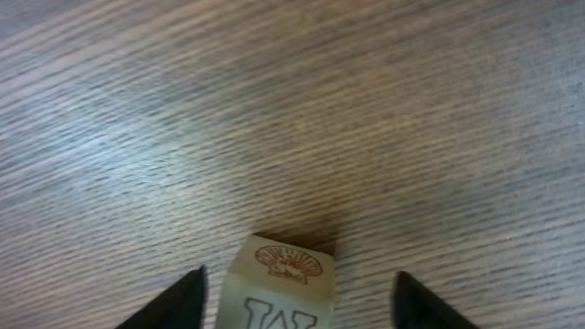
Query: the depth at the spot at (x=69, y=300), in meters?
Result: 0.132 m.
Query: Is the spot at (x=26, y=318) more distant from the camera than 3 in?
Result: Yes.
